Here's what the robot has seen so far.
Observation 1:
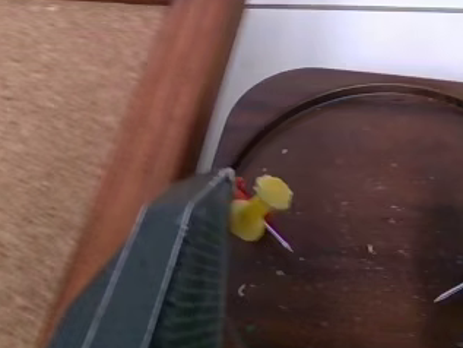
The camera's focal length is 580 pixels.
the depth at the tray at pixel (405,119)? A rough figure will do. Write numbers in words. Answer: Fifteen centimetres.
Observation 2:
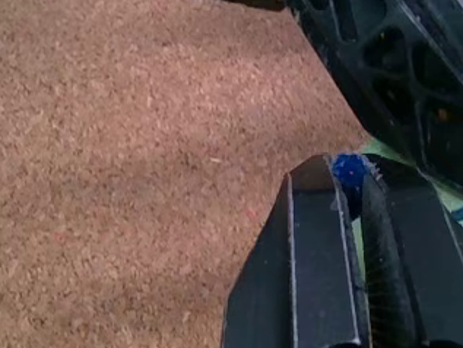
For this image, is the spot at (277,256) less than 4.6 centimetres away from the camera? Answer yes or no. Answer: No.
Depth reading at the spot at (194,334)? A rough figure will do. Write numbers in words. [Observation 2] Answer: Sixteen centimetres.
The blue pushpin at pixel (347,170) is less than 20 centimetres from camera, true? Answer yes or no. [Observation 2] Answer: Yes.
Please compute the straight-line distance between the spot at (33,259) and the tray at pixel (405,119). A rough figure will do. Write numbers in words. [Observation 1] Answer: Ten centimetres.
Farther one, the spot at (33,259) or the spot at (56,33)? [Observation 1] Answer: The spot at (56,33).
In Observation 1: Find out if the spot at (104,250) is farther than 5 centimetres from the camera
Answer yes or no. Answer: Yes.
